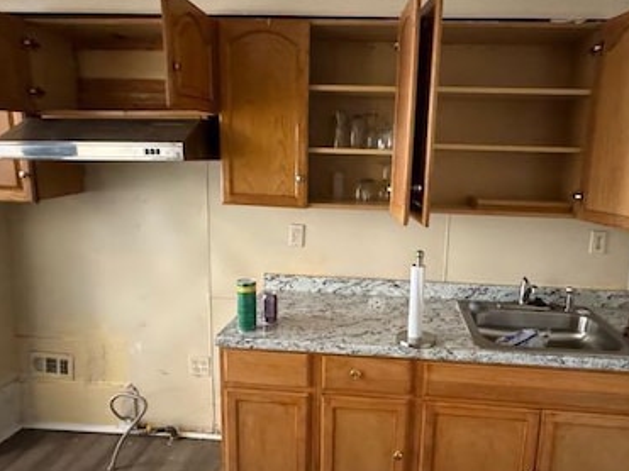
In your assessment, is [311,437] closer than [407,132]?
No

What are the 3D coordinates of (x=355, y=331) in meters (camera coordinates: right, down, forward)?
(0.18, 0.39, 1.75)

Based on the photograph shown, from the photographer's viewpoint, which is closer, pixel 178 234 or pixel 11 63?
pixel 11 63

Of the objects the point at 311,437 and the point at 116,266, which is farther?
the point at 116,266

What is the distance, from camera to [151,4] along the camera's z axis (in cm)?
191

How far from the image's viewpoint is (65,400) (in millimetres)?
2576

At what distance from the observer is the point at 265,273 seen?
7.33ft

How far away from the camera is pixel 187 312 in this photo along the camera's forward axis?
2.36m

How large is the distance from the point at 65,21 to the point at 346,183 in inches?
53.2

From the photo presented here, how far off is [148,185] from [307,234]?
0.84m

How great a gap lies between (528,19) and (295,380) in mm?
1699

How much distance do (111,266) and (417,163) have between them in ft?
5.69

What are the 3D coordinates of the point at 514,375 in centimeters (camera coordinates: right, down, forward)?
(74, 51, 151)

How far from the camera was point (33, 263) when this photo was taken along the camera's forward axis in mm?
2490

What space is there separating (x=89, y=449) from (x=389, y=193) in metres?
2.06

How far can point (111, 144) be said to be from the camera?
5.66 feet

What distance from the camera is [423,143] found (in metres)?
1.48

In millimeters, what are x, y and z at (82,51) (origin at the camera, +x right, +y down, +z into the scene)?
(-1086, -880, 2216)

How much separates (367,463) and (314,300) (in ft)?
2.44

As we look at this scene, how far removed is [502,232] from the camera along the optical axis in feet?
6.52

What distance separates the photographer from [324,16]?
5.90 feet

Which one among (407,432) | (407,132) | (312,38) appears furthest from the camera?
(312,38)

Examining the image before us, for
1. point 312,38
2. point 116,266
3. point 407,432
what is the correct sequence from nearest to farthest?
1. point 407,432
2. point 312,38
3. point 116,266
